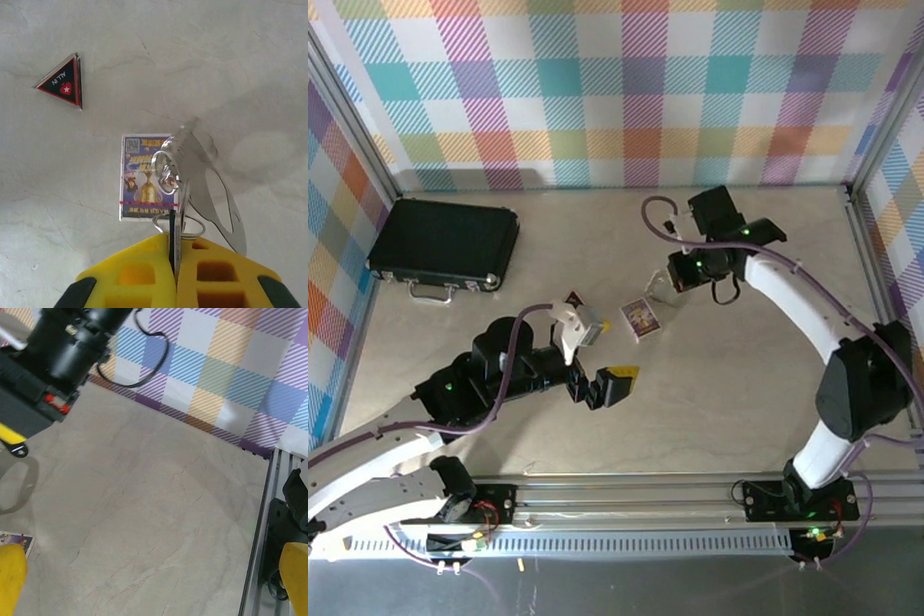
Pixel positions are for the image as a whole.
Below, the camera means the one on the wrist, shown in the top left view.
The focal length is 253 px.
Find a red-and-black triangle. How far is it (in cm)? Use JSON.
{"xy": [64, 80], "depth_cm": 29.2}
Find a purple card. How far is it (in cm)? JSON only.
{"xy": [141, 179], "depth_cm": 25.3}
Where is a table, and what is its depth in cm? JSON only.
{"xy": [303, 77], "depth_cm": 24.9}
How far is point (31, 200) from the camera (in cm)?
29.8
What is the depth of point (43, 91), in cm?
30.5
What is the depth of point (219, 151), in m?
0.259
